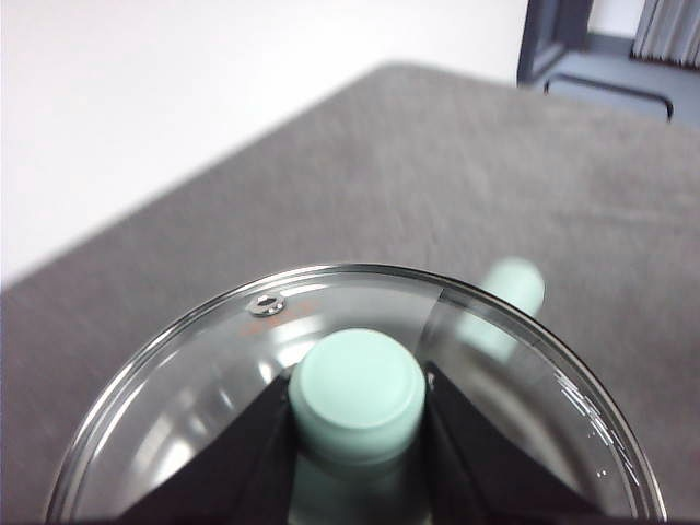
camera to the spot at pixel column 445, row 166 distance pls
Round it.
From the viewpoint of this photo, the spot at pixel column 445, row 166 is 23 inches away.
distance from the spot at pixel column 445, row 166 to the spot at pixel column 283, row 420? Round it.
Going straight from the spot at pixel column 445, row 166 to the spot at pixel column 283, row 420 covers 20 inches.
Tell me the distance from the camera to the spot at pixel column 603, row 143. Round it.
The camera sees the spot at pixel column 603, row 143 at a depth of 24 inches.
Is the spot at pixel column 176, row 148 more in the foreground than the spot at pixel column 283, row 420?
nope
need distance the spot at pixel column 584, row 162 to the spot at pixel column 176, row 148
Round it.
The spot at pixel column 584, row 162 and the spot at pixel column 176, row 148 sit about 18 inches from each other.
